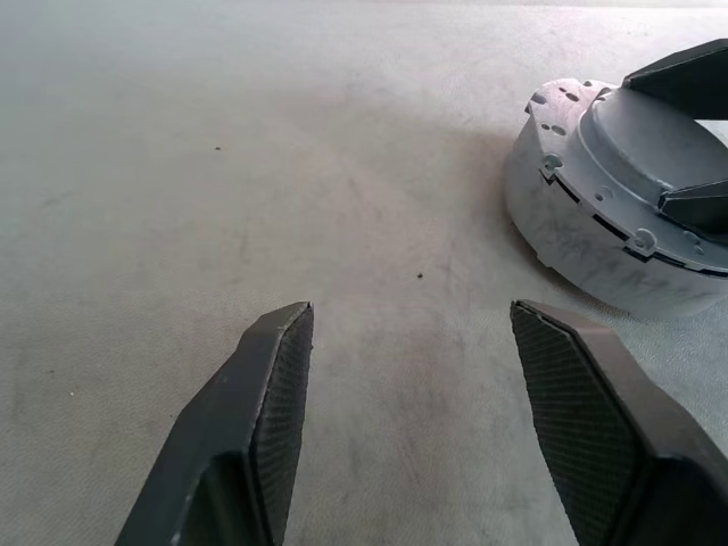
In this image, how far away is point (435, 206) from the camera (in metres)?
0.157

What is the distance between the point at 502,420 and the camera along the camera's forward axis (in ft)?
0.359

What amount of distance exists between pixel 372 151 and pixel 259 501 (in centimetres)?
13.3

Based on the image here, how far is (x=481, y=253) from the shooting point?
0.484ft

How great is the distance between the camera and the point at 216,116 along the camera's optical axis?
6.51 inches

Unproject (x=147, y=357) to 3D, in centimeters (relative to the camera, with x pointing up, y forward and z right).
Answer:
(-2.0, 10.8, -5.2)

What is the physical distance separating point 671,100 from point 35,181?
220 millimetres

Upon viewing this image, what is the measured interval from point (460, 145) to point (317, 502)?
0.142 meters

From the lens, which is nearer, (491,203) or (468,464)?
(468,464)

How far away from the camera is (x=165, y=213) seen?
135 mm

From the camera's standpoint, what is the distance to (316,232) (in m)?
0.140

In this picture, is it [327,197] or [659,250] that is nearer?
[659,250]

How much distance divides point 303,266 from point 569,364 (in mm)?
78

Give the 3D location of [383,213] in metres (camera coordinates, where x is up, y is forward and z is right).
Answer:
(0.021, 0.151, 0.007)

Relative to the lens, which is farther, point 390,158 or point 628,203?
point 390,158

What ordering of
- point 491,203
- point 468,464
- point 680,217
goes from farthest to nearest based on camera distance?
point 491,203 > point 680,217 > point 468,464

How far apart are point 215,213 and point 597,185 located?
0.381 ft

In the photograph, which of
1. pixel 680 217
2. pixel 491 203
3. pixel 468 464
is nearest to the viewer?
pixel 468 464

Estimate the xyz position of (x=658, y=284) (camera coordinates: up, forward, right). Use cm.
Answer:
(-0.3, 12.8, 8.5)

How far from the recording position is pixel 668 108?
16.3 centimetres

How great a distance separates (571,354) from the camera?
7.5 centimetres

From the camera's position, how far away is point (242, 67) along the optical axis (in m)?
0.186

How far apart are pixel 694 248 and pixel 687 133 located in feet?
0.178
